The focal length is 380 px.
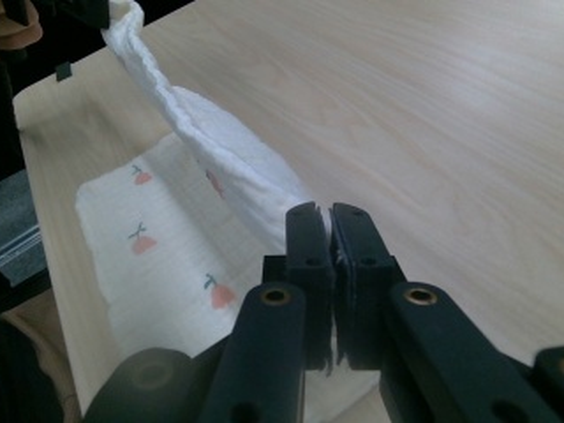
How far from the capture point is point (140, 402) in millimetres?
48

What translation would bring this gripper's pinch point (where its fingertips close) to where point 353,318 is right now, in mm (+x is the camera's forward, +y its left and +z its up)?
(-36, -3, -15)

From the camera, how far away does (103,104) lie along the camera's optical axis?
1.410ft

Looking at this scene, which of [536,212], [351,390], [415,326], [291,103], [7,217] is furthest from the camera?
[7,217]

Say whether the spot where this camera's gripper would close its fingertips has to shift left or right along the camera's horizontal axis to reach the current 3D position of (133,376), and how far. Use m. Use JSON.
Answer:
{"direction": "left", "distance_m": 0.032}

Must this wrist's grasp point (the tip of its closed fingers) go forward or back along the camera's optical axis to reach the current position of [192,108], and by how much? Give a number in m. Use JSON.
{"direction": "forward", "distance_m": 0.078}

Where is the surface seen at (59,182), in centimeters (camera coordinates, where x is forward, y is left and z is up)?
(35.7, 20.6, 2.7)

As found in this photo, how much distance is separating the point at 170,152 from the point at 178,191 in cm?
5.2

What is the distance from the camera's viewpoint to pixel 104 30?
0.270 meters

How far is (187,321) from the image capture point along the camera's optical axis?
0.758 feet

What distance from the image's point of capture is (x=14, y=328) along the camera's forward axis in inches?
14.10

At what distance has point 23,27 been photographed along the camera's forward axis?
31.6 centimetres

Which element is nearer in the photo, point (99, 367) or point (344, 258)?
point (344, 258)

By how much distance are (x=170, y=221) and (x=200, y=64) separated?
8.89 inches

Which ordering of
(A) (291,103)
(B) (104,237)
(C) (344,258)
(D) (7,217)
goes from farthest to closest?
(D) (7,217), (A) (291,103), (B) (104,237), (C) (344,258)

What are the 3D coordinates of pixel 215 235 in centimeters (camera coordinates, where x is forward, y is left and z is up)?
(26.7, 4.6, -1.6)

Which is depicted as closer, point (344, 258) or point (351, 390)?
point (344, 258)

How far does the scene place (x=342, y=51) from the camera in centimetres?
37.4

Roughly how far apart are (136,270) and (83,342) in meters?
0.054

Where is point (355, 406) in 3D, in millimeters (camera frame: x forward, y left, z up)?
(181, -35, -93)

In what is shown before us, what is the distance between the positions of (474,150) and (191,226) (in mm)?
205

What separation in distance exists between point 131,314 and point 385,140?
0.700ft

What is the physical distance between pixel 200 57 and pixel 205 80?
0.180 ft

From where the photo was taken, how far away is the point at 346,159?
283 millimetres

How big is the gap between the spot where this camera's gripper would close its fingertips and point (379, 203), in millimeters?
149

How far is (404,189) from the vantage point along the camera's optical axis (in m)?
0.253
